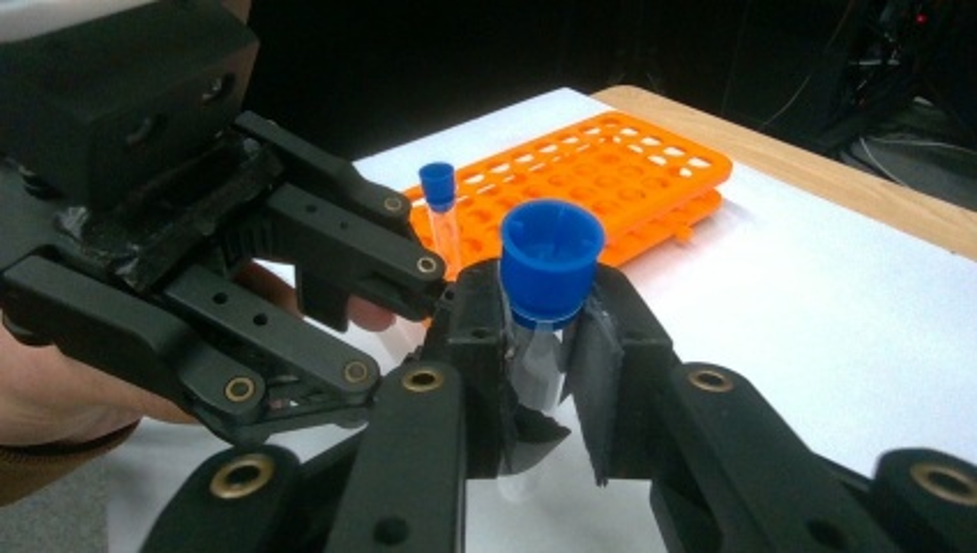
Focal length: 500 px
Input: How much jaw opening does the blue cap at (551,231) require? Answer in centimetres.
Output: approximately 1.5 centimetres
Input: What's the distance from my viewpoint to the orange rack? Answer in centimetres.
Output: approximately 35.4 centimetres
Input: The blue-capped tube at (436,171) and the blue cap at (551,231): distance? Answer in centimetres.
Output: approximately 15.6 centimetres
